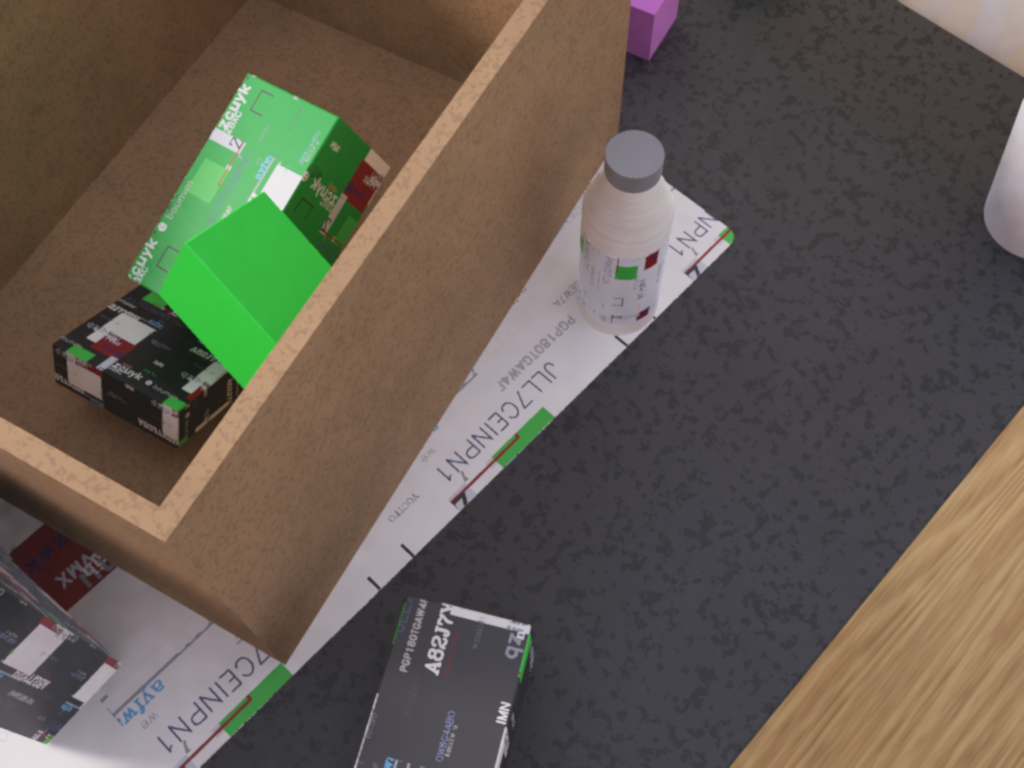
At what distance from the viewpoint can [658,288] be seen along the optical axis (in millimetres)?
676

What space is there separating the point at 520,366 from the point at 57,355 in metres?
0.266

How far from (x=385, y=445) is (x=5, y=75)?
0.999 ft

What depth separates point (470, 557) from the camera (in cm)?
64.6

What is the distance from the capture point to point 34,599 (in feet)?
1.819

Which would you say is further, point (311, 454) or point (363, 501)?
point (363, 501)

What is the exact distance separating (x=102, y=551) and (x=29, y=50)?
290 millimetres

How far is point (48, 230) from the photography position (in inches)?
29.11

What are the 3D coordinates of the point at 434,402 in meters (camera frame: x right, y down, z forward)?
(-0.044, 0.011, 0.655)

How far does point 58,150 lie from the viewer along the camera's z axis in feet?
2.344

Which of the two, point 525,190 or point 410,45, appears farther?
point 410,45

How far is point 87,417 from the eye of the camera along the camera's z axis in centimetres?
68.5

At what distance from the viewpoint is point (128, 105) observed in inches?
29.77

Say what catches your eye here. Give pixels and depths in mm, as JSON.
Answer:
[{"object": "bottle", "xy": [625, 236], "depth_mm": 606}, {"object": "box", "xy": [145, 368], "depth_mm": 640}]

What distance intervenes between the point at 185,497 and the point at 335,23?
47.8 centimetres

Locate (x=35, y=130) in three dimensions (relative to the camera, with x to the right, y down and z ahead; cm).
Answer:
(-28.7, -15.3, 68.8)

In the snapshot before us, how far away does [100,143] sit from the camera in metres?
0.748

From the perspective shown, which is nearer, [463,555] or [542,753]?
[542,753]
